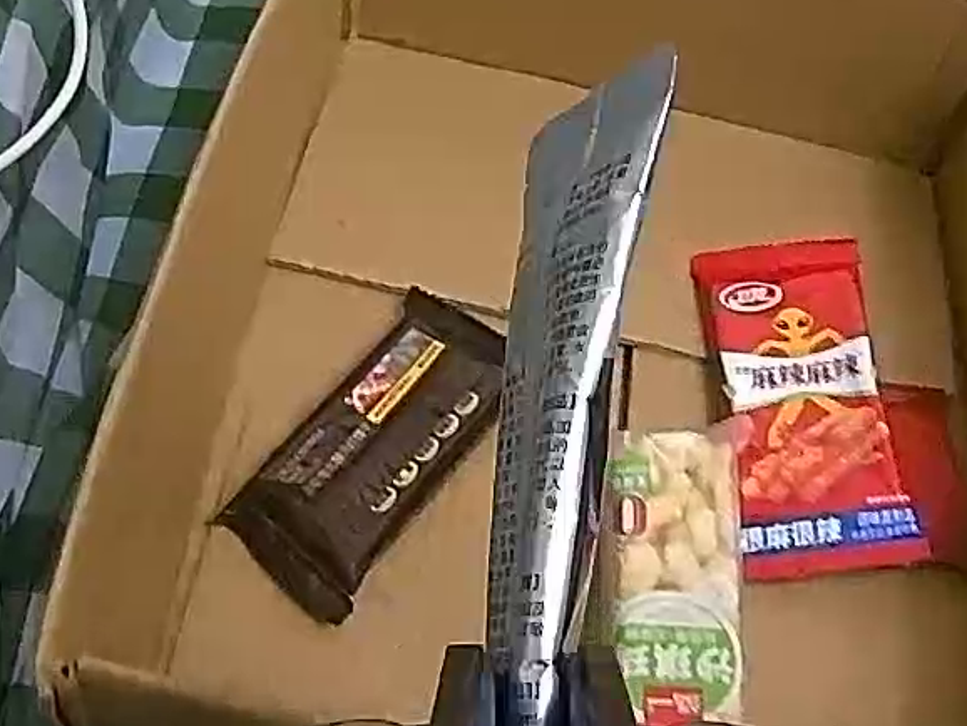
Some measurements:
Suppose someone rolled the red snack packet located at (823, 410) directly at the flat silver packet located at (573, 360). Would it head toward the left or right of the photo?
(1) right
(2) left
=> (2) left
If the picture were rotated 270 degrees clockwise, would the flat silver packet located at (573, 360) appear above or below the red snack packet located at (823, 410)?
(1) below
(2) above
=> (1) below
